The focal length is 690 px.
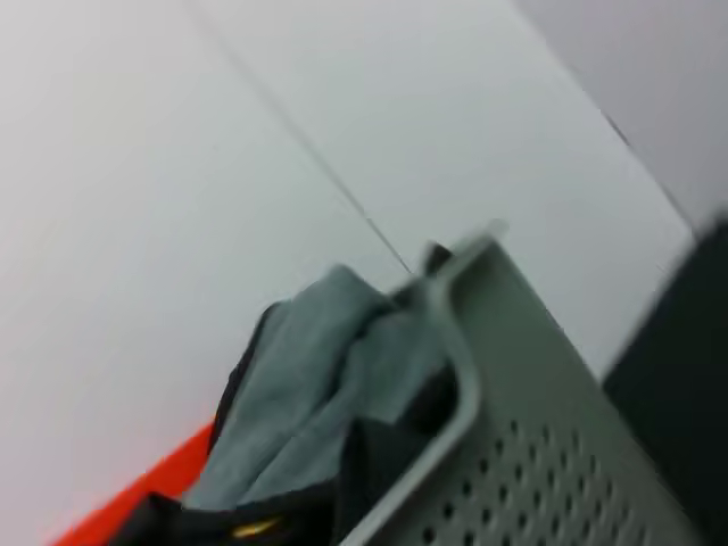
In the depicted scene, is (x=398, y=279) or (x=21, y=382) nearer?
(x=21, y=382)

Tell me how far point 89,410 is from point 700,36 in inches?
26.40

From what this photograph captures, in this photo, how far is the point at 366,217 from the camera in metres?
0.568

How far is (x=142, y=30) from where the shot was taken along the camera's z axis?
548mm

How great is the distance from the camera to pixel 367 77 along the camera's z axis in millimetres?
634

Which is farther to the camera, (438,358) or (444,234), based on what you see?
(444,234)

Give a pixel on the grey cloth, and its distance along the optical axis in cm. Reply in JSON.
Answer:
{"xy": [306, 377], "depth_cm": 30.3}

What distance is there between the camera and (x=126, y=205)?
0.479 meters

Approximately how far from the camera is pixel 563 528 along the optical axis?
22.3 cm

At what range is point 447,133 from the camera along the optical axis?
2.133ft

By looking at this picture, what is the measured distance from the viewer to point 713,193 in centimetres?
77.3

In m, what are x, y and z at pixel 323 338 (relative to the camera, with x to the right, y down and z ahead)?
(-0.015, 0.028, 0.312)

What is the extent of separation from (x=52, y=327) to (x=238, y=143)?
7.88 inches

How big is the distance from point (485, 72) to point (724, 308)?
330 mm

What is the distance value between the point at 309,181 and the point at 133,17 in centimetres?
18.8

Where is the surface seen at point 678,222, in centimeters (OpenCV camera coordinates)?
(34.7, -5.9, 75.3)

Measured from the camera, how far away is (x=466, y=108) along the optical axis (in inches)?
26.68

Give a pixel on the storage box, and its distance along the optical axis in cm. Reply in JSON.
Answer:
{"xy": [547, 456], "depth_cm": 23.1}

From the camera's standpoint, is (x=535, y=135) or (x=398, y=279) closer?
(x=398, y=279)
